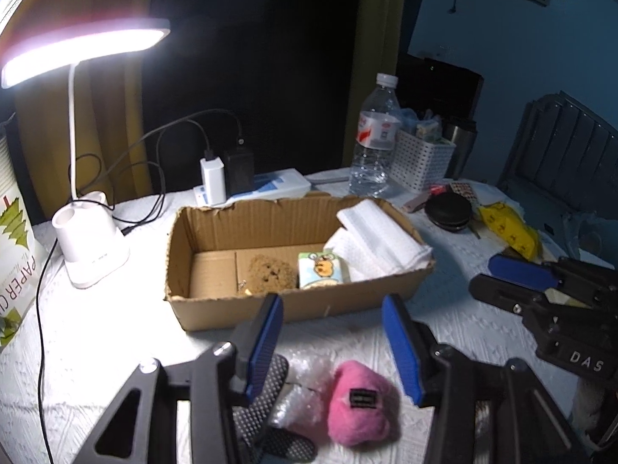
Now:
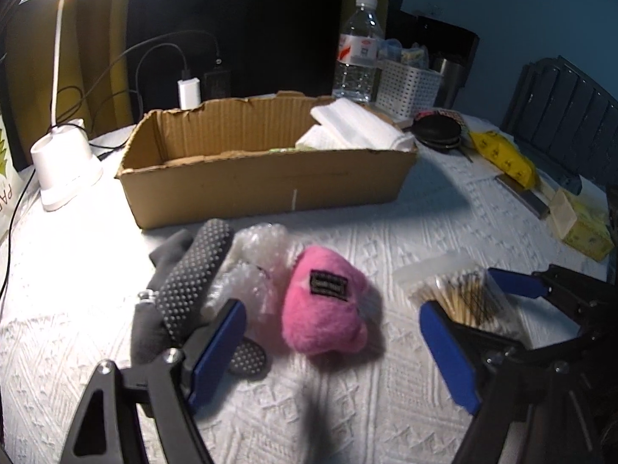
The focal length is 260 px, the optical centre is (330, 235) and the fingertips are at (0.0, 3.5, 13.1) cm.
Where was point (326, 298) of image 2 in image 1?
[361, 409]
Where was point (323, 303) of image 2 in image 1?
[359, 413]
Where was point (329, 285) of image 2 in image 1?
[363, 398]
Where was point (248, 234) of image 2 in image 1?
[298, 362]
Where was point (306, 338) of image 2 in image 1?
[346, 437]
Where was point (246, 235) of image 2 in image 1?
[297, 364]
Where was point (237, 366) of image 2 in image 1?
[293, 455]
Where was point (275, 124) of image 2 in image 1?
[302, 222]
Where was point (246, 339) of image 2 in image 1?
[299, 436]
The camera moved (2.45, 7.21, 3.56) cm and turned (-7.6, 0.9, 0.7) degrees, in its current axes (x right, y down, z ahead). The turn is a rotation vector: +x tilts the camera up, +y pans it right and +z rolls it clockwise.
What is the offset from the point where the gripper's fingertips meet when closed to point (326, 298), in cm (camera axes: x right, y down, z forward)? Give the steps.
In image 1: (361, 409)
Lens distortion: too large to triangulate
Depth by eye ≈ 14.2 cm
Right of the camera = (x - centre x) · depth / focal length = (326 - 330) · 14.2 / 260 = -0.2 cm
Down from the camera = (y - centre y) · depth / focal length = (298 - 235) · 14.2 / 260 = 3.4 cm
From the fingertips = (right, down, depth) - fingertips = (-0.2, 3.4, 14.2) - (0.0, 3.5, 13.1) = (-0.2, -0.1, 1.1) cm
Would the fingertips close on that exact spot? maybe
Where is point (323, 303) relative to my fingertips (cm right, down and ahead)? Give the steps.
In image 1: (359, 413)
Lens distortion: too large to triangulate
Depth by eye ≈ 14.0 cm
Right of the camera = (x - centre x) · depth / focal length = (323 - 330) · 14.0 / 260 = -0.4 cm
Down from the camera = (y - centre y) · depth / focal length = (303 - 235) · 14.0 / 260 = 3.7 cm
From the fingertips = (right, down, depth) - fingertips = (-0.4, 3.7, 14.0) - (0.0, 3.5, 13.1) = (-0.4, 0.2, 0.9) cm
Would the fingertips close on that exact spot? maybe
